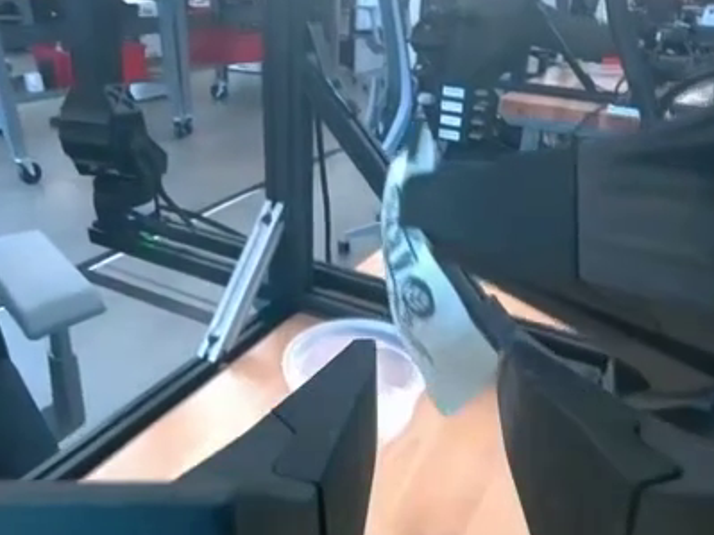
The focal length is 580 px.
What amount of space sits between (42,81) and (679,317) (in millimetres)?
3503

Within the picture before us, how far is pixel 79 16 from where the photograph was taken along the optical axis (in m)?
0.590

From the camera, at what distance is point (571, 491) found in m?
0.075

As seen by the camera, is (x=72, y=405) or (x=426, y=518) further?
(x=72, y=405)

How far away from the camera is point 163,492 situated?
0.036 metres

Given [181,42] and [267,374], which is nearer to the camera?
[267,374]

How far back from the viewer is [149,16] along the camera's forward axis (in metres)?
3.522

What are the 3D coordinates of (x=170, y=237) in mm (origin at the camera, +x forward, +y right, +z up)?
(682, -214, 35)

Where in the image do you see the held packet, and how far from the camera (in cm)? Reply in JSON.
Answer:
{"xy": [419, 308], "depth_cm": 13.4}

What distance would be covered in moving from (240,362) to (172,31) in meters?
3.504

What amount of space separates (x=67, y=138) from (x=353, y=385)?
67.4 centimetres

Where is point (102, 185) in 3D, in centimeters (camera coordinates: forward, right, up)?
(66.9, -28.6, 9.2)

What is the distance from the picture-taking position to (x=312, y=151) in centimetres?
52.4

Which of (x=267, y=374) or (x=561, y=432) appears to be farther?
(x=267, y=374)

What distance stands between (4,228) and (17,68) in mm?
1046

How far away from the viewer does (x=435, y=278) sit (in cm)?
13.1

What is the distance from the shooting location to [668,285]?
101mm

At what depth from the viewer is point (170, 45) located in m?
3.555
